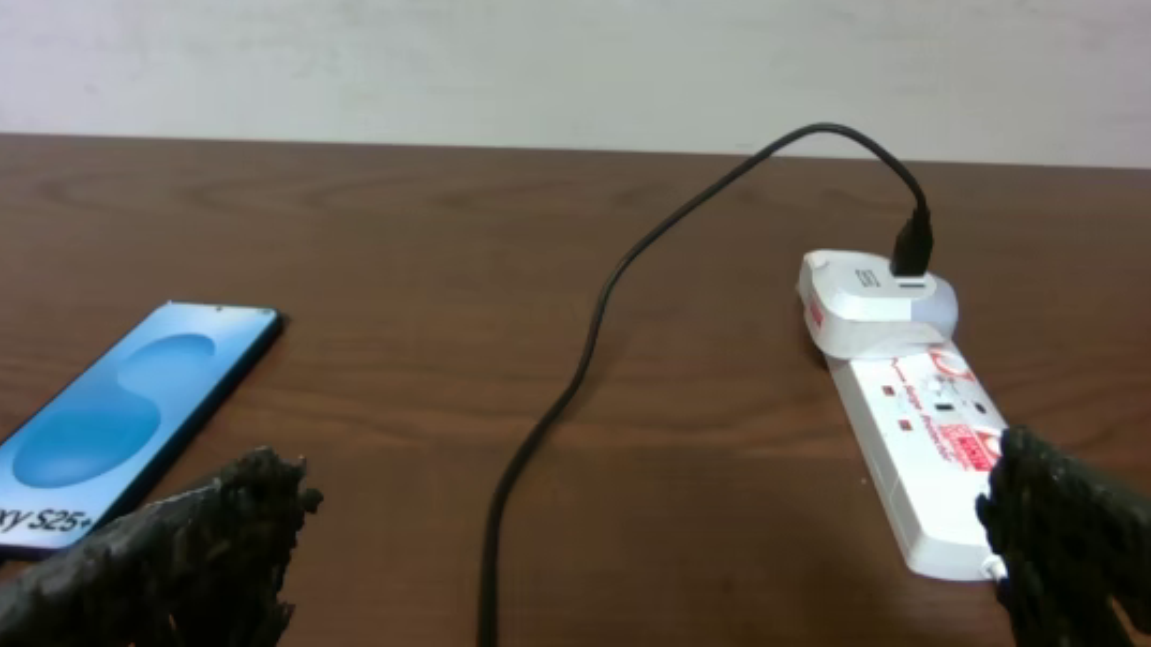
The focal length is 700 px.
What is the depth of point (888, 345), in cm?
34.1
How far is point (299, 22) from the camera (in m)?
0.56
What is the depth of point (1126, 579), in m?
0.07
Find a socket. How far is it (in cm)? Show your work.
Pixel: (922, 427)
Edges: (875, 481), (1004, 430)
Apparent size = sqrt((1004 - 875)^2 + (481 - 430)^2) = 139 px
Real size: about 6.2 cm
Distance from the camera = focal length * real size / apparent size = 700 * 6.2 / 139 = 31.2 cm
